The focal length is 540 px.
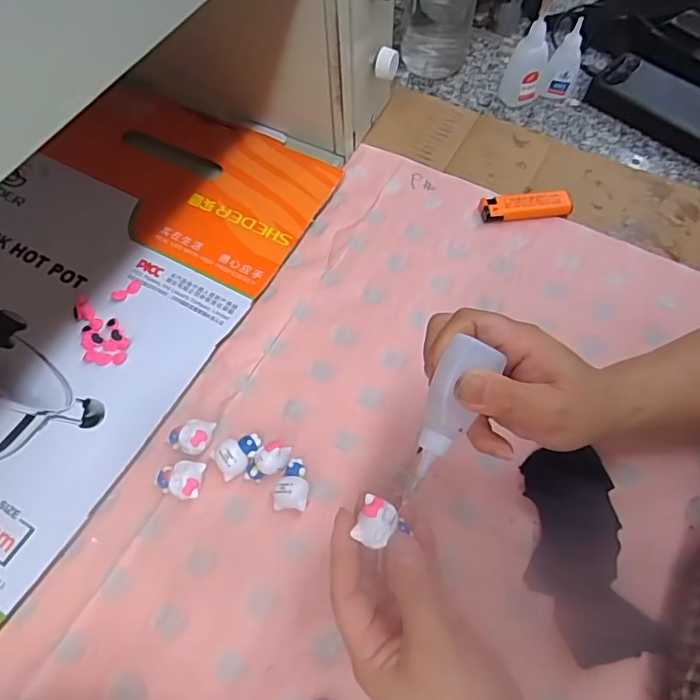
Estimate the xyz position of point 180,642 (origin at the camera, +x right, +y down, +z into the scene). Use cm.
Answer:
(-10.6, 18.4, 33.7)

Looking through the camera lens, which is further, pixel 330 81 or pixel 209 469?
pixel 330 81

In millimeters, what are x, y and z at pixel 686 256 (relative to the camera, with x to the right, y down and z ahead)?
(290, -80, 462)

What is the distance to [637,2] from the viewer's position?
61.8cm

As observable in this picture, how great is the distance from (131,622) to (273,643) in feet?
0.30

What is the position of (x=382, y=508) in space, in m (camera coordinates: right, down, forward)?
(0.018, 0.085, 0.287)

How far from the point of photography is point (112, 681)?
326mm

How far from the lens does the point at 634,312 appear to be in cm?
43.4

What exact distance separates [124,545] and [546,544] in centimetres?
28.0

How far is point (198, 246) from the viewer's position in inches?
18.31

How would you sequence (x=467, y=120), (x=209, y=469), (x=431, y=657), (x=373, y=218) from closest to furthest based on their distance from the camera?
(x=431, y=657)
(x=209, y=469)
(x=373, y=218)
(x=467, y=120)

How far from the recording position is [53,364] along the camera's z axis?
0.41 metres

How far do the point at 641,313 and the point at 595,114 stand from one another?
9.84 inches

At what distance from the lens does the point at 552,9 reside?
2.160 ft

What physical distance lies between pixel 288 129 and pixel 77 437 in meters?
0.34

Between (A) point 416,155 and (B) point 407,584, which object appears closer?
(B) point 407,584

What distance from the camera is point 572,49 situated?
52.7 centimetres

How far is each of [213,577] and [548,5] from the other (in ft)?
2.38

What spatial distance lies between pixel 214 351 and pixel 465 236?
0.24 meters

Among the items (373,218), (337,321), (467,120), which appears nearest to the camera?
(337,321)

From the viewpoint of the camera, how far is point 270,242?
466mm

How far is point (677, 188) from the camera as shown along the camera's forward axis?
0.50m

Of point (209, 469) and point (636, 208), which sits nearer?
point (209, 469)
